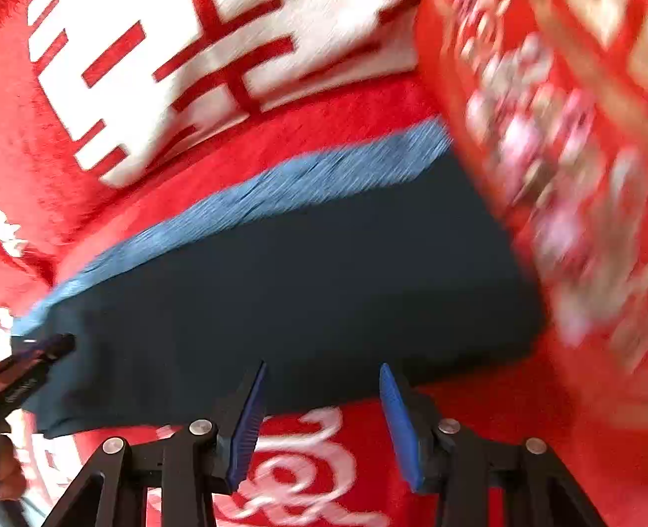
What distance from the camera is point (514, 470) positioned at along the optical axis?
54mm

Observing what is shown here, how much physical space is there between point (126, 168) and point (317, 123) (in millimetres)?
177

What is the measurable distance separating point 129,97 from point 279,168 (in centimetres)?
13.3

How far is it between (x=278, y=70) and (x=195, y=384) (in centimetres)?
22.5

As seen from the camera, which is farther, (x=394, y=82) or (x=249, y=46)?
(x=394, y=82)

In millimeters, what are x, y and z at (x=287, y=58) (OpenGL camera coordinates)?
(-26, 148, -183)

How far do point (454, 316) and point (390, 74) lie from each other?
0.197m

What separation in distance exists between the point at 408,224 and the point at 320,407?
0.105m

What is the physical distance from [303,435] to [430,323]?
0.085 m

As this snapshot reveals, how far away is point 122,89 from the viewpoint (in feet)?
0.533

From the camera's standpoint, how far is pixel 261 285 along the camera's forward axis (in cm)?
17.5

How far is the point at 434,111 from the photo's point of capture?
0.184 metres

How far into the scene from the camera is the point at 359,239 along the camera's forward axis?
164 millimetres

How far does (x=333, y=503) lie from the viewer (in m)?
0.122

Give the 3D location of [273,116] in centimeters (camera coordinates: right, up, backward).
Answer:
(-4.2, 12.4, -23.4)

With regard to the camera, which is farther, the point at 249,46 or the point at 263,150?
the point at 263,150

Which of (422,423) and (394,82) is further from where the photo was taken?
(394,82)

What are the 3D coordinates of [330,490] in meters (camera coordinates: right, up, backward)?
(0.003, -0.115, -0.125)

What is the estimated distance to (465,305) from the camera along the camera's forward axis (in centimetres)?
13.3

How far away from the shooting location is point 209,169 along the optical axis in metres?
0.240

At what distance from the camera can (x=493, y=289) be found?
13.1cm

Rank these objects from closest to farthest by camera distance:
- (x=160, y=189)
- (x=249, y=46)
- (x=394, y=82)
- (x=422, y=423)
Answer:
(x=422, y=423), (x=249, y=46), (x=394, y=82), (x=160, y=189)

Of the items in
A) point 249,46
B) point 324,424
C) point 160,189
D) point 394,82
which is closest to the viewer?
point 324,424
